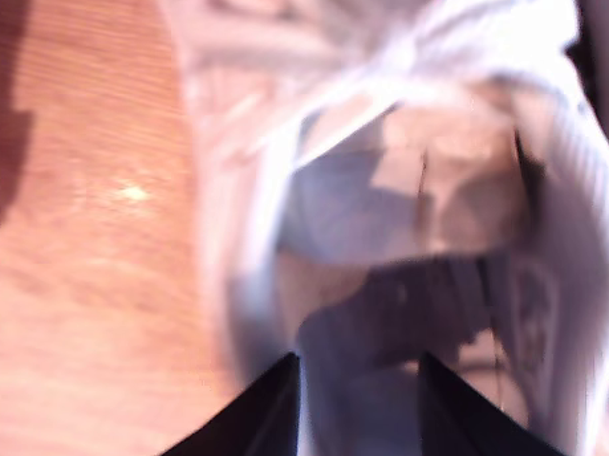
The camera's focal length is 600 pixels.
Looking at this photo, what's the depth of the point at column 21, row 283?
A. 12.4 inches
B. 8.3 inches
B
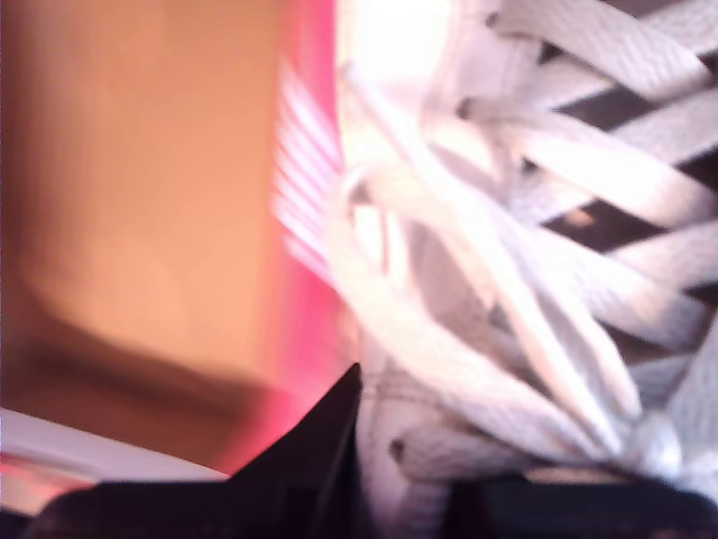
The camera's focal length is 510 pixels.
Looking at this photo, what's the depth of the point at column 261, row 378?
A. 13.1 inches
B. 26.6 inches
A
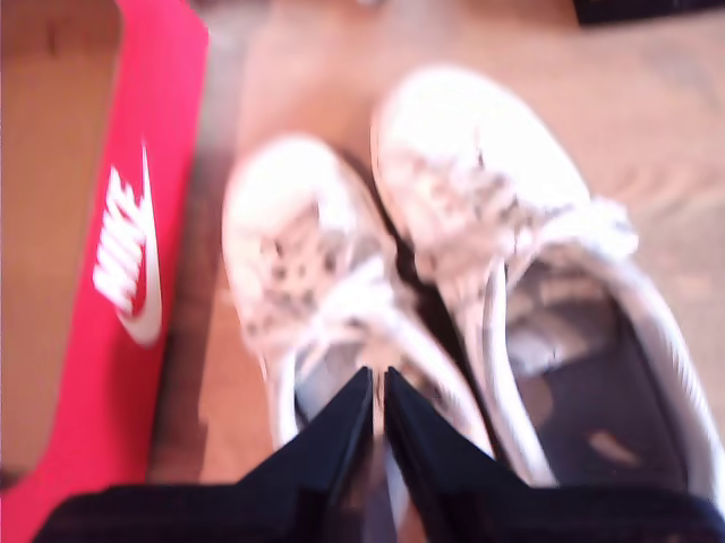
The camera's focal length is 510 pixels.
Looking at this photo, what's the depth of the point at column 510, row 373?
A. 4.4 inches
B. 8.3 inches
B
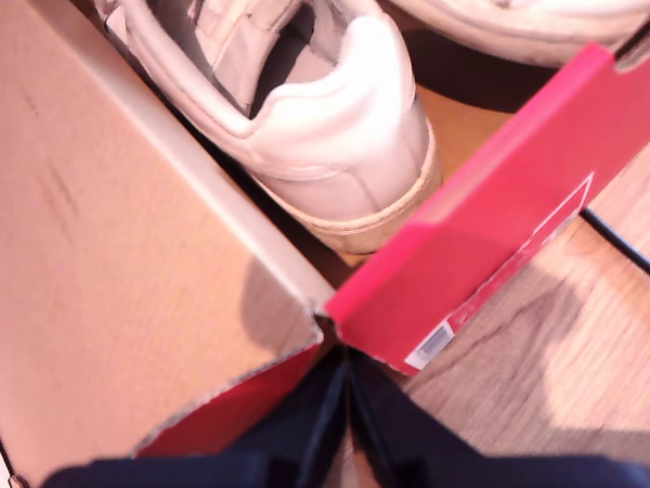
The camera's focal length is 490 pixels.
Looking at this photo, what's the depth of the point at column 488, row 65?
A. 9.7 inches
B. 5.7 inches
A
